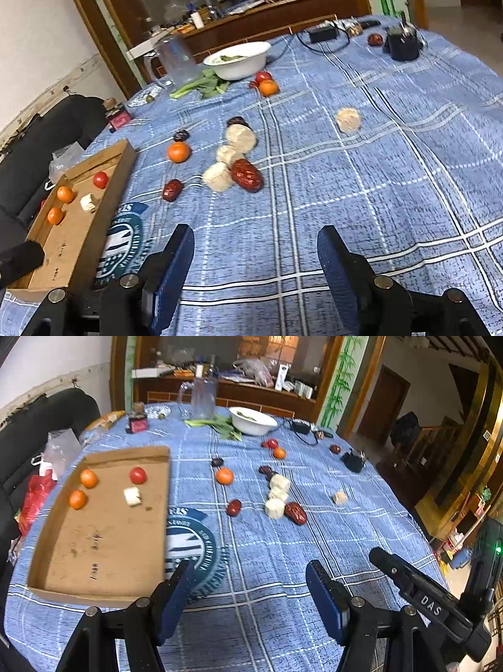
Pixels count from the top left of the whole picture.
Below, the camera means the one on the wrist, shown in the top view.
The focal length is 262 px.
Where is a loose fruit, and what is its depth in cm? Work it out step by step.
Position in the image: (245, 174)
Edges: (233, 163), (260, 189)
Span in the image = √((260 − 233)² + (189 − 163)²) = 37 px
True span ≈ 4.2 cm
Depth = focal length × true span / span in the image = 262 × 4.2 / 37 = 29.7 cm
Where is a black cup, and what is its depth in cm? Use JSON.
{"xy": [403, 44], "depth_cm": 36.4}
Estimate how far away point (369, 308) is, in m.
0.064
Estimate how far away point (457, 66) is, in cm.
30.3
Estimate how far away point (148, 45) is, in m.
1.183
